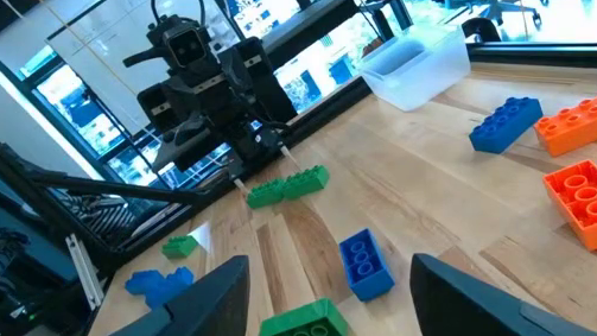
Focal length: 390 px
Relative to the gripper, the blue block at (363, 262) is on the right.
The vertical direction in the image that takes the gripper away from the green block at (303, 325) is up.
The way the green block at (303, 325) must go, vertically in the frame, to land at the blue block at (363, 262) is up.
